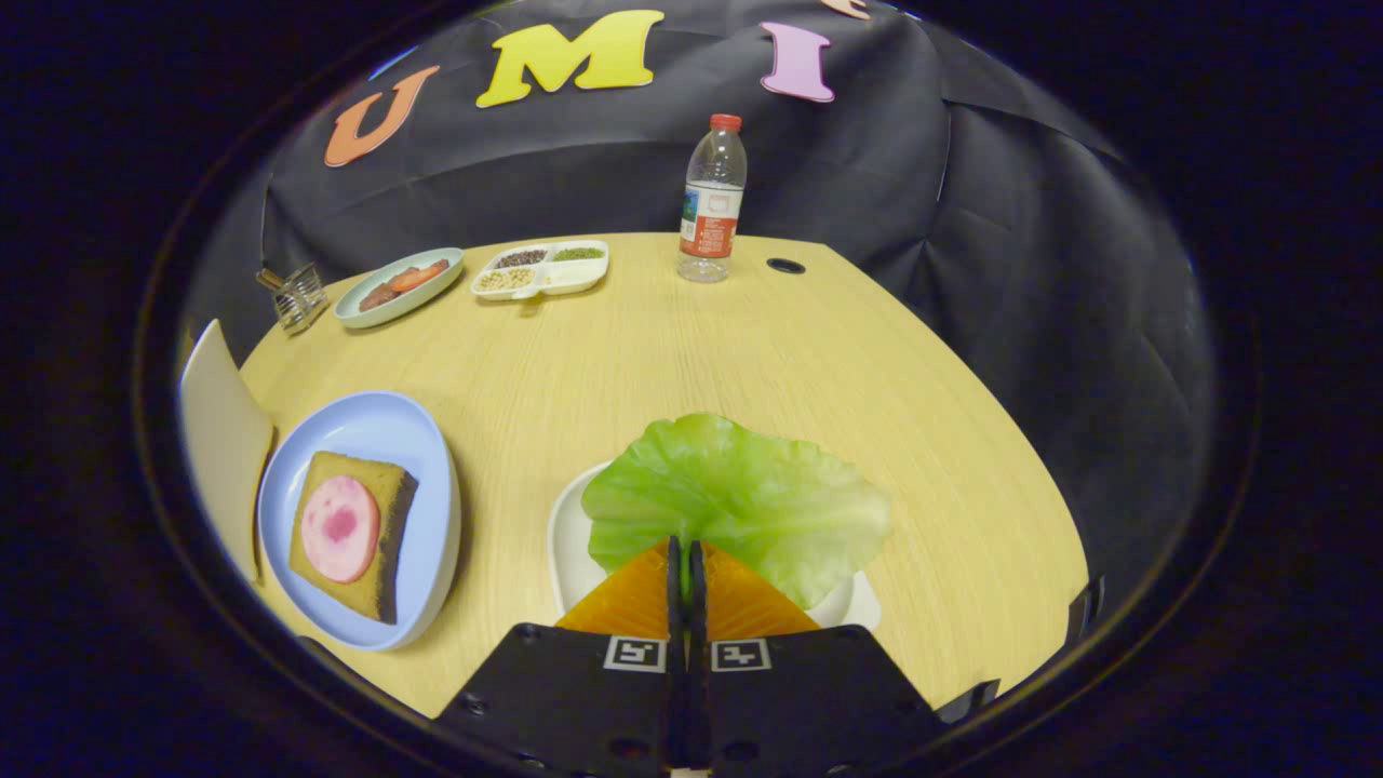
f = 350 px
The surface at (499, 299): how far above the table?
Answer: Around 0.0 centimetres.
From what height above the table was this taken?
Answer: Around 18.0 centimetres.
